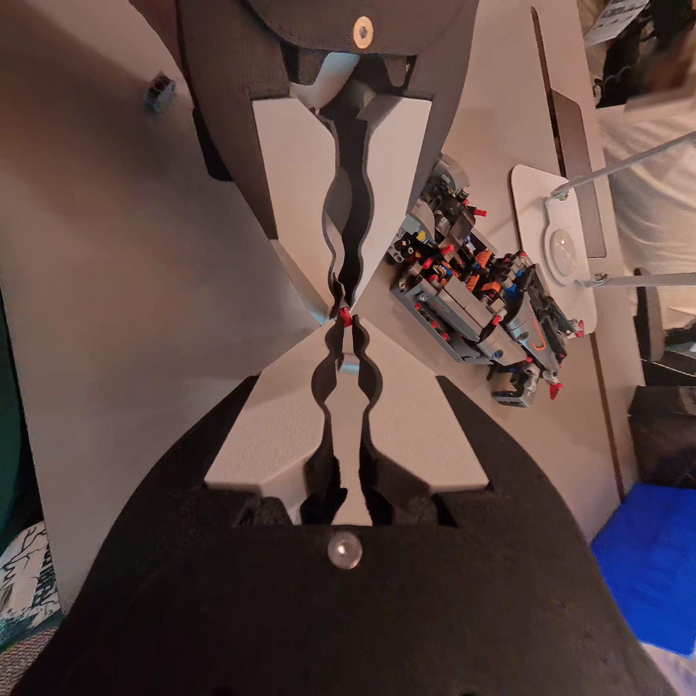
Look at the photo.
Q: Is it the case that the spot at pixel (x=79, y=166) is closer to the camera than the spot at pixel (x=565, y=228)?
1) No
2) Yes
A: 2
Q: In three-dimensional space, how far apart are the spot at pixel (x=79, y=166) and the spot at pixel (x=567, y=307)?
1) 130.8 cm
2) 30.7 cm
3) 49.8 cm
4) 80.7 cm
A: 3
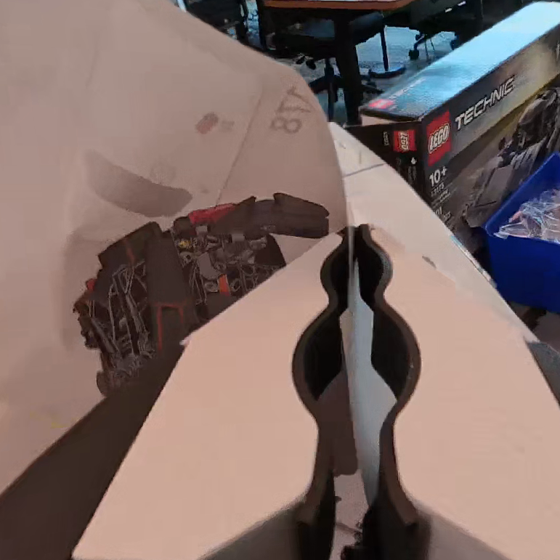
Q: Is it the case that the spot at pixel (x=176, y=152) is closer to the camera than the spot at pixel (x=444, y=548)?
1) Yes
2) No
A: 2
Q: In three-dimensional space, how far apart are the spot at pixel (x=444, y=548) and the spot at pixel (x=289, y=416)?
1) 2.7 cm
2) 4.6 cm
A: 1
